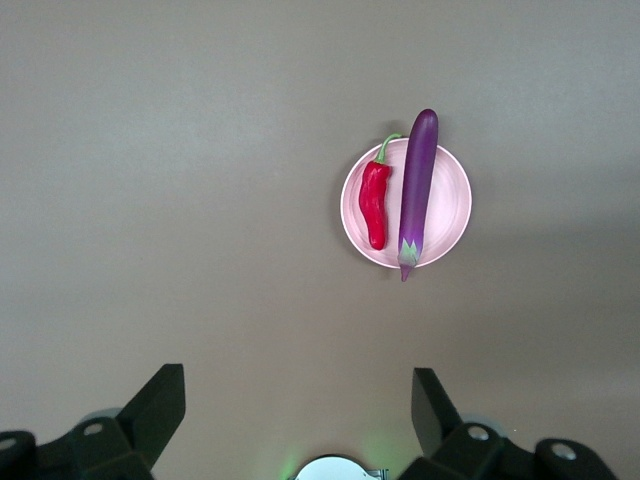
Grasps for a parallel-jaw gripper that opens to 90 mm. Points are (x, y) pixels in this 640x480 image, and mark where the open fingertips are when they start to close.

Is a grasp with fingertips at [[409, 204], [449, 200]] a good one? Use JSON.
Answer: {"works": false, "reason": "finger_hits_object"}

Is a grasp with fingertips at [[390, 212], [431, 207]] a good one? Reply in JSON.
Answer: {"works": true}

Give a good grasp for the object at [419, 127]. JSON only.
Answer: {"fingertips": [[393, 198], [431, 200]]}

